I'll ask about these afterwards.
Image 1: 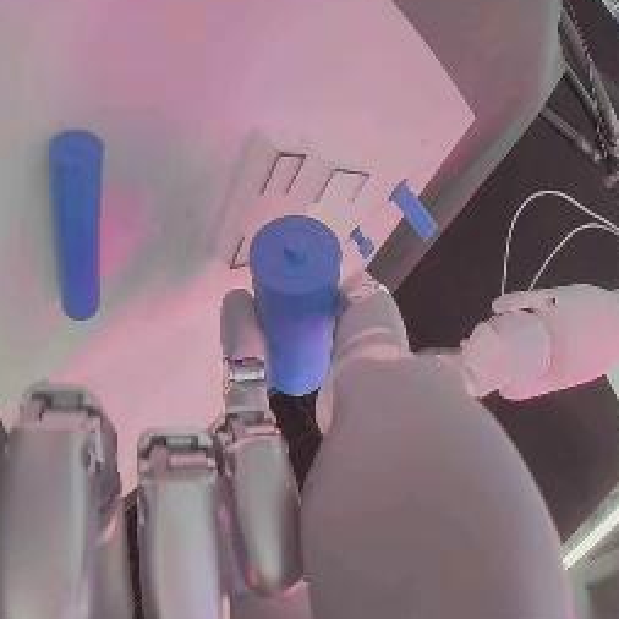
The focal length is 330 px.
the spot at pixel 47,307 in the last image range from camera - 9.7 centimeters
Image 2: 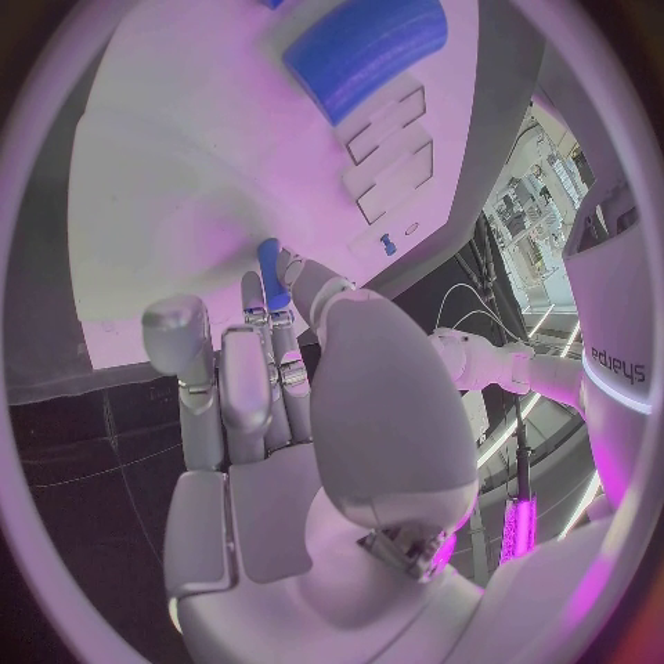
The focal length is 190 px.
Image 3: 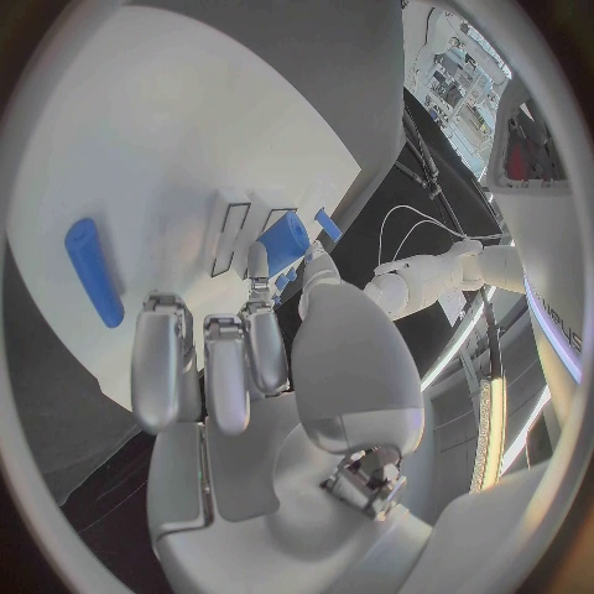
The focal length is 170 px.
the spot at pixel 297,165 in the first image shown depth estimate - 14.2 centimeters
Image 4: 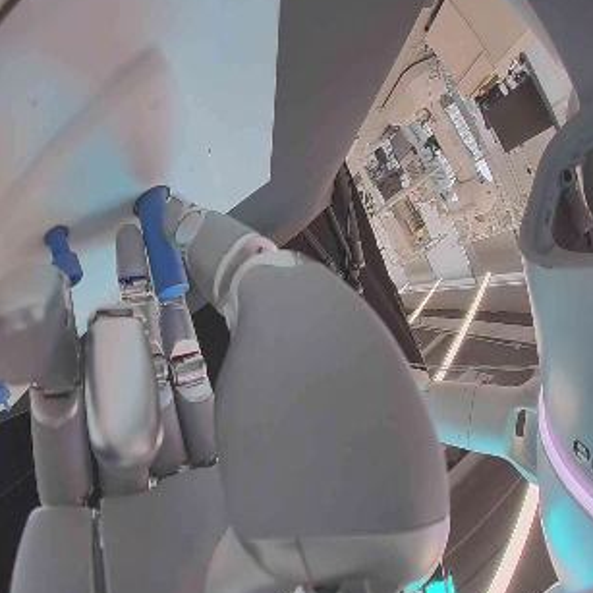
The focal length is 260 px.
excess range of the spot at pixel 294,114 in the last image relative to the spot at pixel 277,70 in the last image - 4.9 centimeters
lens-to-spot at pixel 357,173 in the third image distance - 25.3 centimeters
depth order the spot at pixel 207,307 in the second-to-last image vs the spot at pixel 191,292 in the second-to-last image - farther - The spot at pixel 207,307 in the second-to-last image
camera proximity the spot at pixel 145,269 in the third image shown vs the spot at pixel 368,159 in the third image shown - The spot at pixel 145,269 in the third image shown
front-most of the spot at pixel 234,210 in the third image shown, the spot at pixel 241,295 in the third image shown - The spot at pixel 234,210 in the third image shown
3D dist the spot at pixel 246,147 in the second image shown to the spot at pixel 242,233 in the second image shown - 5.1 centimeters
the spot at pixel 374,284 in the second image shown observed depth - 38.4 centimeters
